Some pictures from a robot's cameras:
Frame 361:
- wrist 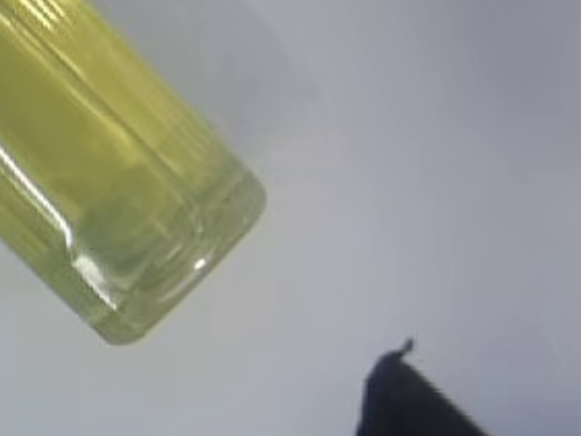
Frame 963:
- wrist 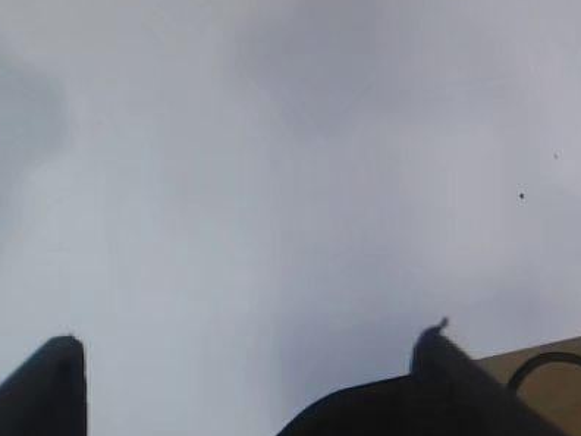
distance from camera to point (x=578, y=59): 34 cm
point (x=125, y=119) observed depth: 28 cm
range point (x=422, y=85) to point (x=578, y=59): 8 cm
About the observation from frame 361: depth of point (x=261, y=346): 34 cm
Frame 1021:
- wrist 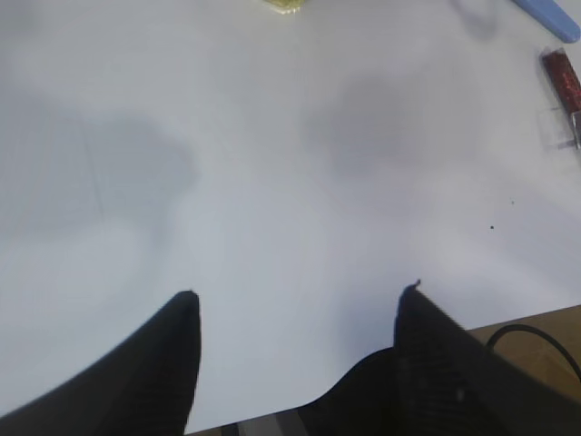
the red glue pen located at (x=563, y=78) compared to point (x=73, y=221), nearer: point (x=73, y=221)
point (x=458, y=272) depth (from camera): 32 cm
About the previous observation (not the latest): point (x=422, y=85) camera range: 32 cm
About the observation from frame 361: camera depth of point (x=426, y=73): 34 cm
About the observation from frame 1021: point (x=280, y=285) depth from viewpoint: 30 cm
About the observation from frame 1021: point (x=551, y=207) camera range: 34 cm
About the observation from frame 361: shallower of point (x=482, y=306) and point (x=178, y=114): point (x=178, y=114)
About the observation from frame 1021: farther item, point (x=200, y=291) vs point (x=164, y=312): point (x=200, y=291)
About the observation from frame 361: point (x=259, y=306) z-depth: 34 cm
